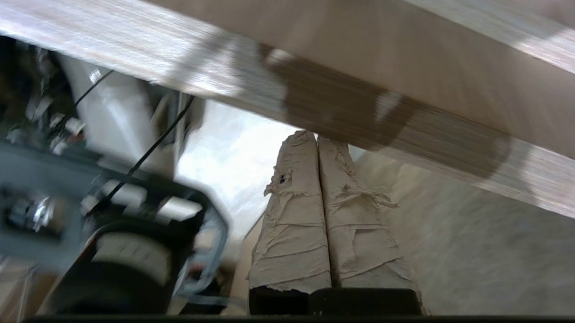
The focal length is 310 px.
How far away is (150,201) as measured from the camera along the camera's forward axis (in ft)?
1.021

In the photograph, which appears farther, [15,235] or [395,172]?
[395,172]

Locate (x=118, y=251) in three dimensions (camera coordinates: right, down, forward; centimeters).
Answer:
(-14.3, 7.6, 26.3)

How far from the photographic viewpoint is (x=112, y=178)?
0.301 meters

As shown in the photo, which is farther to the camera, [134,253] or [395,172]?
[395,172]

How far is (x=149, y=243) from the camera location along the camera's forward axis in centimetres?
28.4

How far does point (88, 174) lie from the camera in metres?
0.295

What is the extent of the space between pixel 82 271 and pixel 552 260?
1.487ft

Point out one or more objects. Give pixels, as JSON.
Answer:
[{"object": "drawer", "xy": [413, 56]}]

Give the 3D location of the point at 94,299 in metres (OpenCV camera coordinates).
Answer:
(-0.143, 0.103, 0.231)

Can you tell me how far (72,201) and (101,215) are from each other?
0.043 m

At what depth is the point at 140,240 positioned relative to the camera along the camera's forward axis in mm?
282

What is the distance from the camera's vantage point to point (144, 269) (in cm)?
26.0

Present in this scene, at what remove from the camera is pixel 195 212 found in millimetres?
318

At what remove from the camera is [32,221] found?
1.060ft

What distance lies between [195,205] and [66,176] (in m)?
0.123

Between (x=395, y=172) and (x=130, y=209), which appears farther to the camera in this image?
(x=395, y=172)

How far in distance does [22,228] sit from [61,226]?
4.2 centimetres
